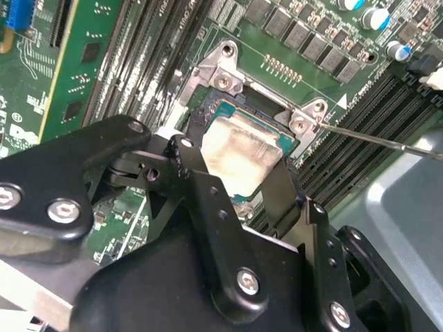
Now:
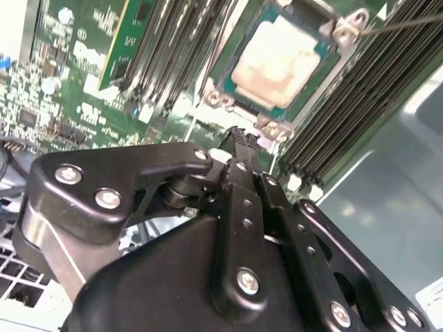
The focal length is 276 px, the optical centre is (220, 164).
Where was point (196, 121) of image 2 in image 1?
hidden
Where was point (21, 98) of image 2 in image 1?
out of view
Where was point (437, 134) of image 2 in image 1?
[398, 233]
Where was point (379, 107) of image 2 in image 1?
[343, 189]
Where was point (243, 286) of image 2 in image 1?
on the gripper
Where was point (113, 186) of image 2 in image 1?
on the gripper
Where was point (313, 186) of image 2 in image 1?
hidden
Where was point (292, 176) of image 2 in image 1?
hidden
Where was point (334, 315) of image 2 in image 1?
on the gripper
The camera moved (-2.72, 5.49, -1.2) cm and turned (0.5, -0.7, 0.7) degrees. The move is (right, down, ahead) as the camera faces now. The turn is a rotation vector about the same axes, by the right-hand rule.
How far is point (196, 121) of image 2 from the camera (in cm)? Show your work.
Same point in image 1: hidden, so can't triangulate
Depth ≈ 19.3 cm
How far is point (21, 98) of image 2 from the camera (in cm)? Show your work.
Same point in image 1: out of view, so can't triangulate
Depth ≈ 18.4 cm
